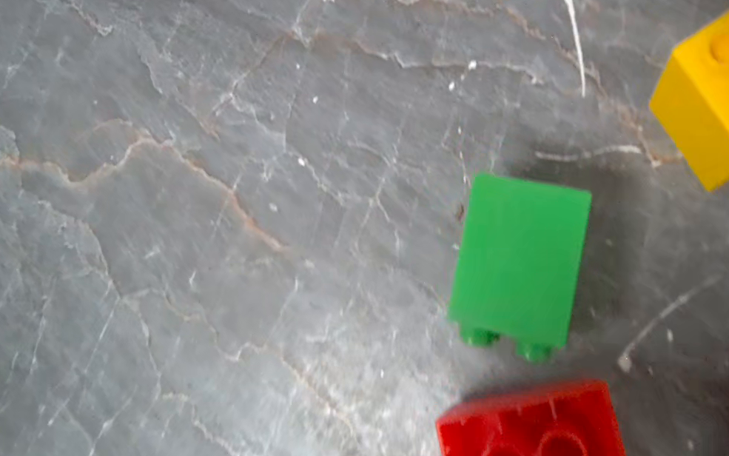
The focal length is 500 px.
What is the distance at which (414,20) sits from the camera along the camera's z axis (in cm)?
17.6

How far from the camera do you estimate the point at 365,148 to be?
7.05 inches

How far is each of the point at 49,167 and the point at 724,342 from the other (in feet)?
0.858

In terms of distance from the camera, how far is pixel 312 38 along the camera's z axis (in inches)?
7.55

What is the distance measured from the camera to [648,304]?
0.447 ft

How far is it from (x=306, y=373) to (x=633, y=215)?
0.392 ft

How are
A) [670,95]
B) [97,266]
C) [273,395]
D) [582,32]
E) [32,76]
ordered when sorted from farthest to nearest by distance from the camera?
[32,76] → [97,266] → [273,395] → [582,32] → [670,95]

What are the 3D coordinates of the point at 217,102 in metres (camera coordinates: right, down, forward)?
(-0.054, -0.045, 0.206)

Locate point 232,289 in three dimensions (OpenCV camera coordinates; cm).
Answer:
(-4.6, 2.1, 19.5)

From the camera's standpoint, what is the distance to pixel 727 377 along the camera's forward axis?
12.6cm

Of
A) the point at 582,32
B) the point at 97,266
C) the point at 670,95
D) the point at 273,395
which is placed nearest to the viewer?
the point at 670,95

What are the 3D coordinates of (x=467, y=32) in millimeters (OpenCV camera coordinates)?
(36, -63, 167)

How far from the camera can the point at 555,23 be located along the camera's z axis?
15.5cm

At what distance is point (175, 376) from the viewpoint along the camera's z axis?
201 mm

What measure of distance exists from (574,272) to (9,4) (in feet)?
0.887

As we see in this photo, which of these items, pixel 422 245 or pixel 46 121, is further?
pixel 46 121

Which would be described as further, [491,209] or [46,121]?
[46,121]

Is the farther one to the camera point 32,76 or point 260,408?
point 32,76

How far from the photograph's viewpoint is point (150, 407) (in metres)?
0.204

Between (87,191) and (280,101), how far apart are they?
0.090 m

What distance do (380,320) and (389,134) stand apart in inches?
2.36

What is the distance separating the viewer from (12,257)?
24.0 centimetres

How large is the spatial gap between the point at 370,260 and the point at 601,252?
77 mm
